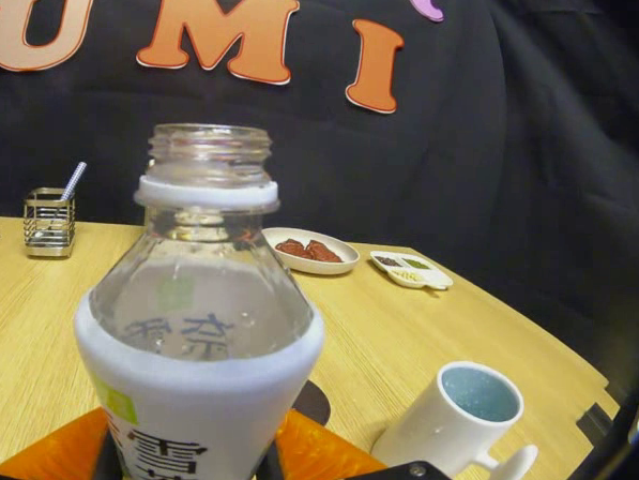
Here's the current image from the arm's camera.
[request] Looking at this photo, what's the depth of the cup at <455, 424>? [mm] Just the number.
[reply] 155
[request] Looking at this photo, what's the depth of the bottle at <187, 392>? [mm] Just the number.
[reply] 58
[request] Looking at this photo, what's the depth of the coaster at <313, 401>? [mm] Just the number.
[reply] 265
[request] Looking at this photo, what's the depth of the spot at <146, 124>? [mm] Just the number.
[reply] 634
[request] Looking at this photo, what's the depth of the spot at <164, 110>? [mm] Just the number.
[reply] 642
[request] Looking at this photo, what's the depth of the spot at <411, 344>? [mm] Just the number.
[reply] 420
